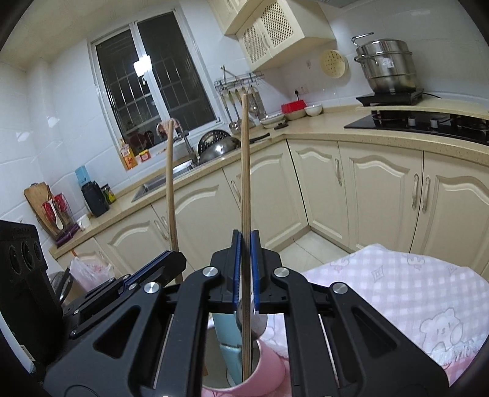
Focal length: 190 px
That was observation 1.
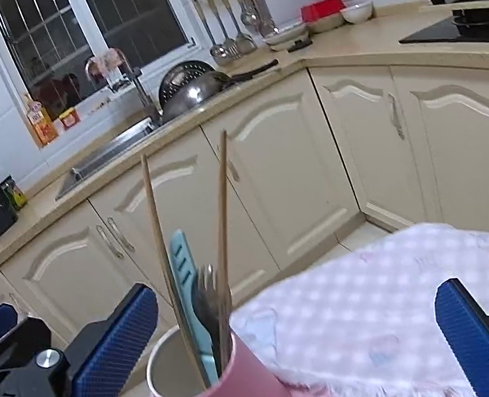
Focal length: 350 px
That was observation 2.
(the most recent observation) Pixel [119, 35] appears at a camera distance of 1.473 m.
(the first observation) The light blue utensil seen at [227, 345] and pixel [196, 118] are 1.608 m apart.
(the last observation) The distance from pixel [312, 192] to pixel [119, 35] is 1.167 m.
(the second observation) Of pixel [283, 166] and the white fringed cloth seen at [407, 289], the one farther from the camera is pixel [283, 166].
